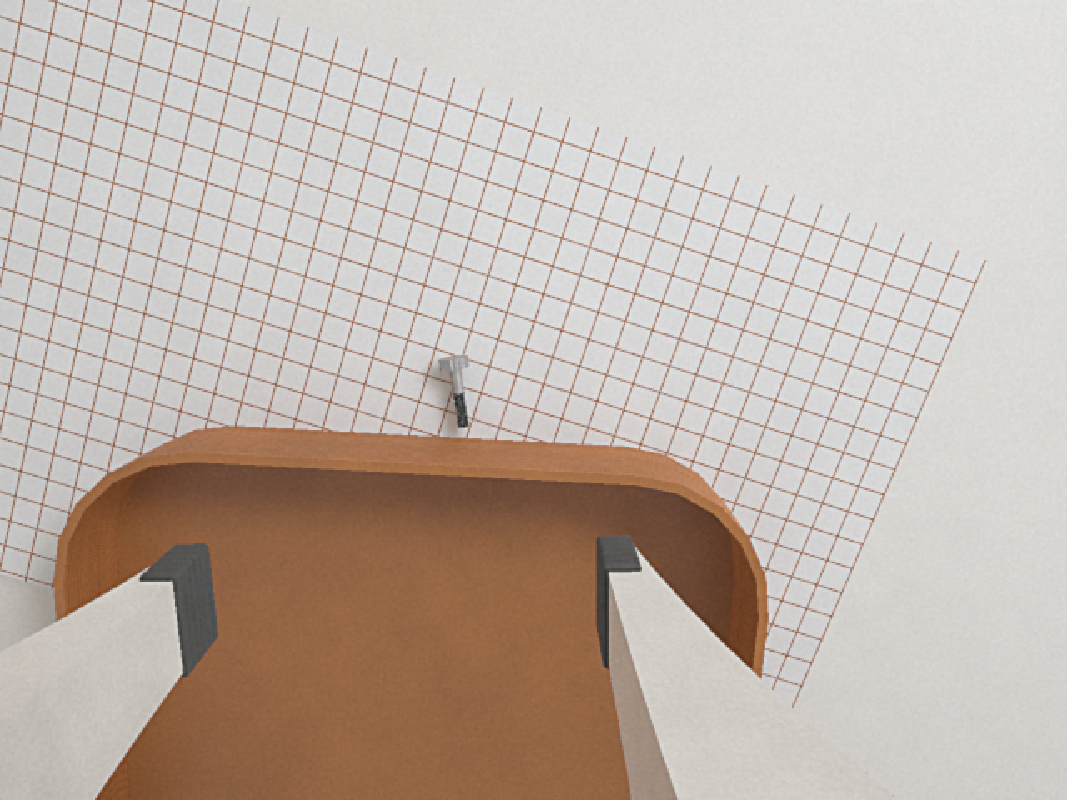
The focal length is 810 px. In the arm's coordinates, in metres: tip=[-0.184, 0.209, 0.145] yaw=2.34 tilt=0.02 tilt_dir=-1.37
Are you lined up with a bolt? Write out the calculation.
Bolt: at (457, 385)
Going straight down, the gripper lands at: (475, 404)
Offset right in the picture ≈ -0.007 m
Offset up in the picture ≈ 0.009 m
Picture right, in the arm's axes = (cos(yaw), sin(yaw)) = (cos(2.34), sin(2.34)) = (-0.696, 0.718)
Picture up, in the arm's axes = (-sin(yaw), cos(yaw)) = (-0.718, -0.696)
Move = offset right × picture right + offset up × picture up = -0.007 × (-0.696, 0.718) + 0.009 × (-0.718, -0.696) = (-0.002, -0.011) m
Target = tip + move = (-0.184, 0.209) + (-0.002, -0.011) = (-0.186, 0.198) m
Length of the move = √((-0.002)² + (-0.011)²) = 0.011 m
Lined up (within 0.02 m)? 0.011 < 0.02, so yes
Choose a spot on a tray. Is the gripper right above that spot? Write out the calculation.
Tray: at (400, 609)
Going straight down, the gripper lands at: (475, 404)
Offset right in the picture ≈ -0.035 m
Offset up in the picture ≈ -0.090 m
Picture right, in the arm's axes = (cos(yaw), sin(yaw)) = (cos(2.34), sin(2.34)) = (-0.696, 0.718)
Picture up, in the arm's axes = (-sin(yaw), cos(yaw)) = (-0.718, -0.696)
Move = offset right × picture right + offset up × picture up = -0.035 × (-0.696, 0.718) + (-0.090) × (-0.718, -0.696) = (0.089, 0.038) m
Target = tip + move = (-0.184, 0.209) + (0.089, 0.038) = (-0.095, 0.247) m
Length of the move = √(0.089² + 0.038²) = 0.097 m
Lined up (within 0.02 m)? 0.097 ≥ 0.02, so no
